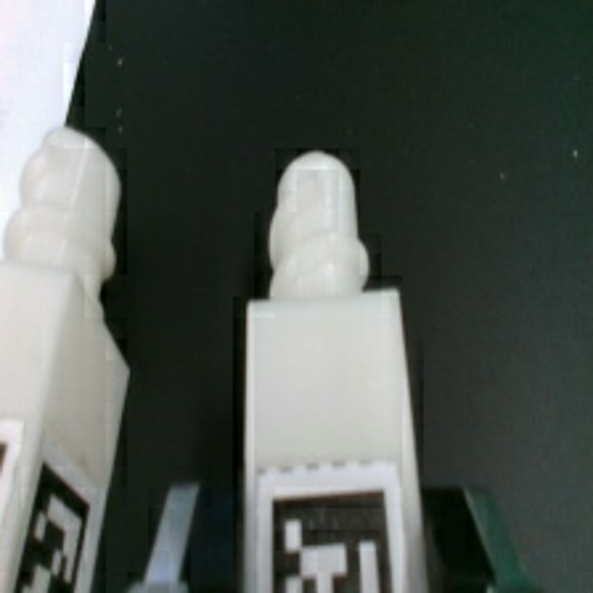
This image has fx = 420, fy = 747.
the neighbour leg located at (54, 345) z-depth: 83 millimetres
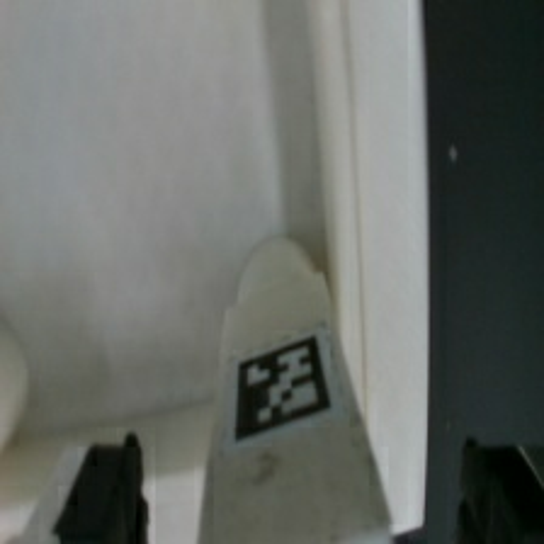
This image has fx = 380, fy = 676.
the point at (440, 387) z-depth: 164 millimetres
